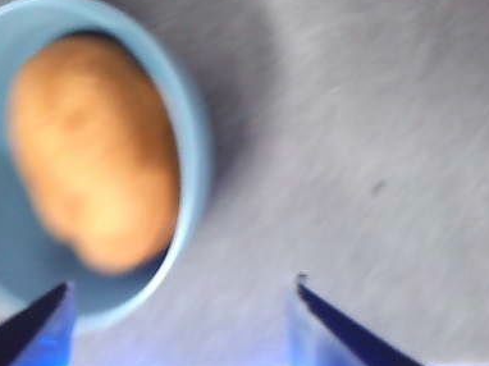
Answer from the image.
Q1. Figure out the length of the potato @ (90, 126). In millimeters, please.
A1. Somewhere around 90mm.

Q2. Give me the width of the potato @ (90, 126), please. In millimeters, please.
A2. 60mm or so.

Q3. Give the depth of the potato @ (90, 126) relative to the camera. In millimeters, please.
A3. That's 199mm.

